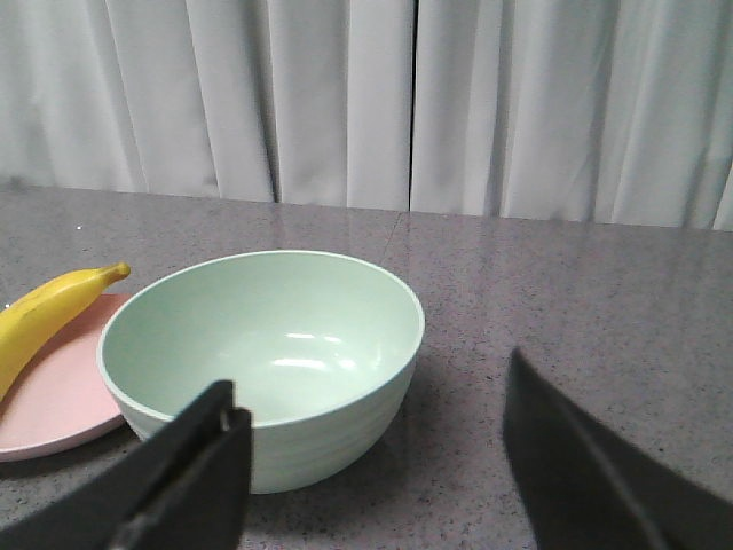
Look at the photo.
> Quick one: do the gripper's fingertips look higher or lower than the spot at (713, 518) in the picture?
higher
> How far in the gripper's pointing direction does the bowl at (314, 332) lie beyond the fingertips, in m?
0.298 m
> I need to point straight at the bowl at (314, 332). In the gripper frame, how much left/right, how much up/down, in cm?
left by 4.4 cm, down by 13.8 cm
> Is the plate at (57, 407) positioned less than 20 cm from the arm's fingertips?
nope
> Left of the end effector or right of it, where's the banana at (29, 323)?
left
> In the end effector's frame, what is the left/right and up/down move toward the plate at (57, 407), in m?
left by 0.230 m, down by 0.177 m
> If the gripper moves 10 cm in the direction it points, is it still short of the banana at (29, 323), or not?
yep
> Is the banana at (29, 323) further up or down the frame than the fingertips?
up
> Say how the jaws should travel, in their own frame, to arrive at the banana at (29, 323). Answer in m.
left by 0.275 m, down by 0.138 m, forward by 0.314 m
